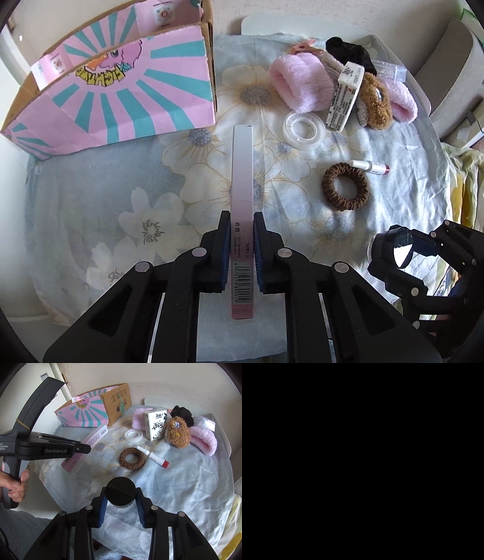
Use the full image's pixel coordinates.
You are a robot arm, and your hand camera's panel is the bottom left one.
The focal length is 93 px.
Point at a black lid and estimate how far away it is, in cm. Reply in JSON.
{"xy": [120, 491], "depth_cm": 9.9}
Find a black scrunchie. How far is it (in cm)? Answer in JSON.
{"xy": [182, 412], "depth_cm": 15.0}
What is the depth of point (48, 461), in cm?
24.0
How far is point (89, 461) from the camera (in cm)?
19.0
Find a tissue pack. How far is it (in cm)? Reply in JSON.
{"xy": [154, 423], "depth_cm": 15.3}
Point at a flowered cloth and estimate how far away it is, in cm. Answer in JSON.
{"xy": [189, 484], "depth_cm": 11.6}
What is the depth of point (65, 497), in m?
0.157
